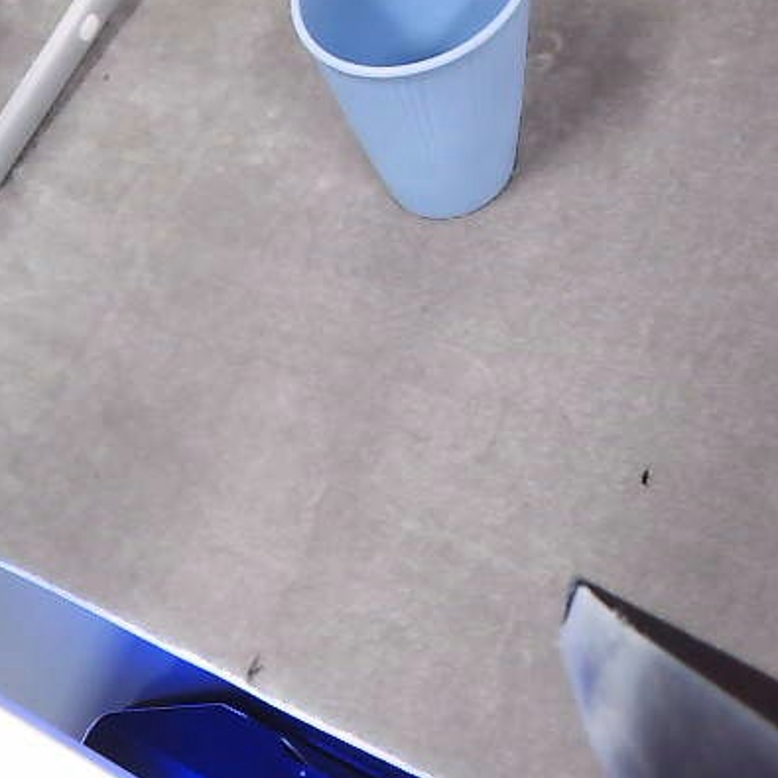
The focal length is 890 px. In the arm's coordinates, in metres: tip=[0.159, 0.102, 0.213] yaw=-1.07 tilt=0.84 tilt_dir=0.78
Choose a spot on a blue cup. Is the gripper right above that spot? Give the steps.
Blue cup: at (416, 42)
Spot straight below the gripper: (426, 739)
Gap right in the picture ~ 0.022 m
Gap up in the picture ~ 0.264 m
Picture right, in the arm's axes = (cos(yaw), sin(yaw)) = (cos(-1.07), sin(-1.07)) = (0.480, -0.877)
Picture up, in the arm's axes = (-sin(yaw), cos(yaw)) = (0.877, 0.480)
Move = gap right * picture right + gap up * picture up = 0.022 * (0.480, -0.877) + 0.264 * (0.877, 0.480) = (0.242, 0.107) m
Target = tip + move = (0.159, 0.102) + (0.242, 0.107) = (0.401, 0.209) m
Length of the move = sqrt(0.242**2 + 0.107**2) = 0.265 m
Lined up (within 0.02 m)? 0.265 >= 0.02, so no
